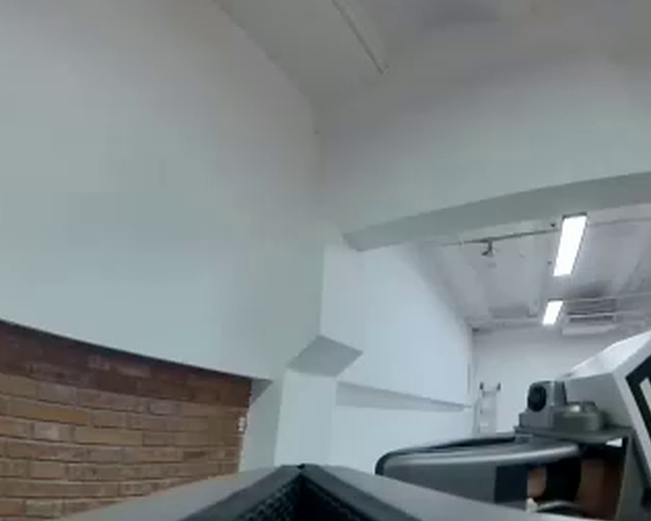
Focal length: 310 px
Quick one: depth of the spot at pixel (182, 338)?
36in
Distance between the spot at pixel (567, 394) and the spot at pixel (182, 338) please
39in
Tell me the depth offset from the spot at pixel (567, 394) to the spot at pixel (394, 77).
66in
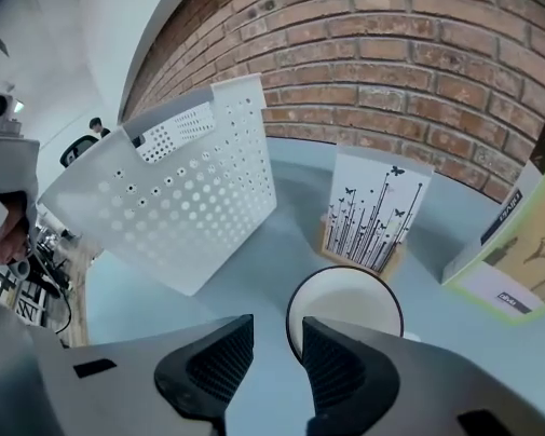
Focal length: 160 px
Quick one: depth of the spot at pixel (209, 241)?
8in
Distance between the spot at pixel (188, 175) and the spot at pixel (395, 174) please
7in
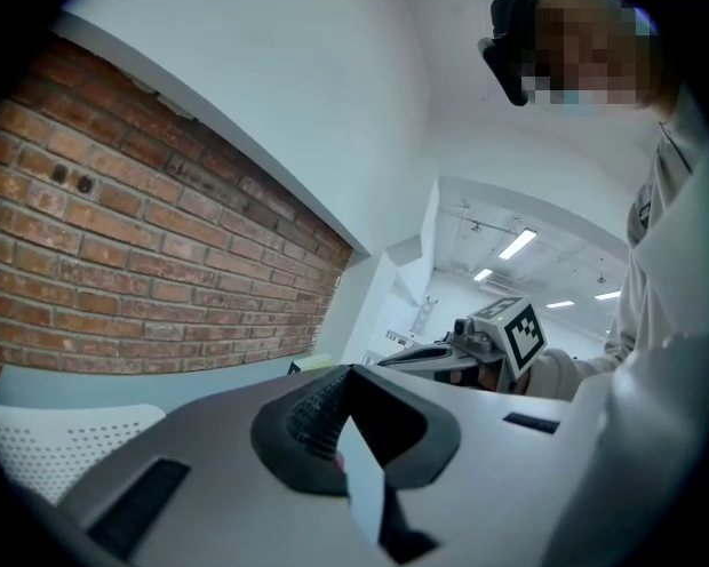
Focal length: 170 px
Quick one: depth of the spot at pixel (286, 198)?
21in
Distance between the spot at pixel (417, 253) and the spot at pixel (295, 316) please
35in
